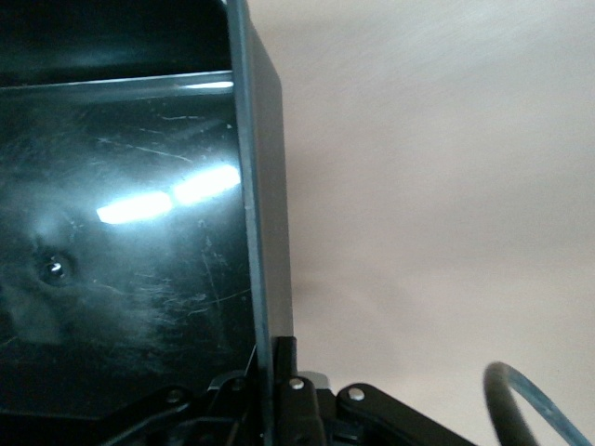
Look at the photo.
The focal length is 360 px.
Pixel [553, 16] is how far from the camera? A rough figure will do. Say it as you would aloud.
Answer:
one hundred ninety-five millimetres
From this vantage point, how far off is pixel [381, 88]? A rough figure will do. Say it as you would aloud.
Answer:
two hundred eight millimetres
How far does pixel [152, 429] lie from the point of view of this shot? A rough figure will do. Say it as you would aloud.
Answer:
ninety-seven millimetres
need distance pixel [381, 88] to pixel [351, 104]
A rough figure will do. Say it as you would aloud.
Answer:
nineteen millimetres
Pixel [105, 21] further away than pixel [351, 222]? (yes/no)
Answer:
no
